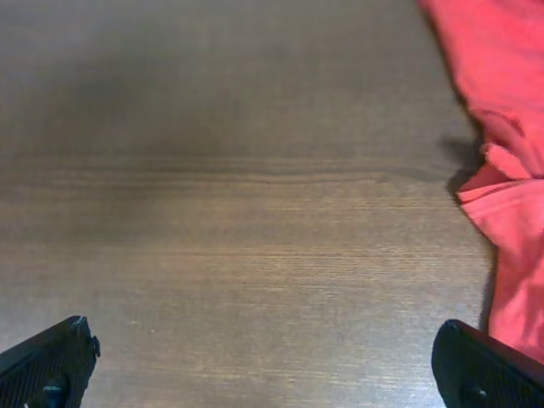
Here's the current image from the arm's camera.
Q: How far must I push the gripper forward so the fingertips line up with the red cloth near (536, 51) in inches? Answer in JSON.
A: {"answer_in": 13}
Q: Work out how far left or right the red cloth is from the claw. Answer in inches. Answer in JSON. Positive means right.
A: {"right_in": 11}
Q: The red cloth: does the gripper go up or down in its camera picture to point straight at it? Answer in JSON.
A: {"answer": "up"}
